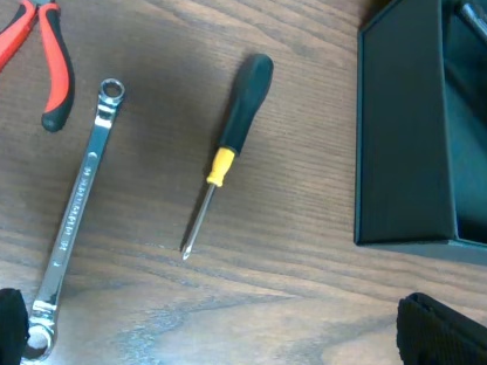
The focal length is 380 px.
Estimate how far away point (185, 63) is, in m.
0.265
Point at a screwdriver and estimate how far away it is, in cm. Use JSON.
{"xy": [251, 88], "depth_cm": 25.7}
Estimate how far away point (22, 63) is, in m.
0.233
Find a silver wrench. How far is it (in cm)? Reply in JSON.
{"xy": [42, 317], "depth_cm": 20.3}
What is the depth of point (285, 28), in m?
0.296
